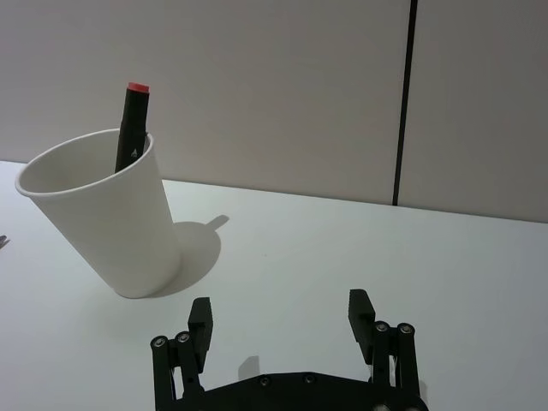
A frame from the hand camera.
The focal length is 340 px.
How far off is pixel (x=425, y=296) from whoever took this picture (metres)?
Somewhere near 0.234 m.
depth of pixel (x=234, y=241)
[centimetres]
That's 30.3 cm.
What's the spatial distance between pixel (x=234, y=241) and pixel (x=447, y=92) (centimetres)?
About 20.6 cm apart.
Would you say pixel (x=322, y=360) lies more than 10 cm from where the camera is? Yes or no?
yes
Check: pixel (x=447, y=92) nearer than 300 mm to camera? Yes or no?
yes
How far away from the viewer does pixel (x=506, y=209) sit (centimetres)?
27.6 cm from the camera.
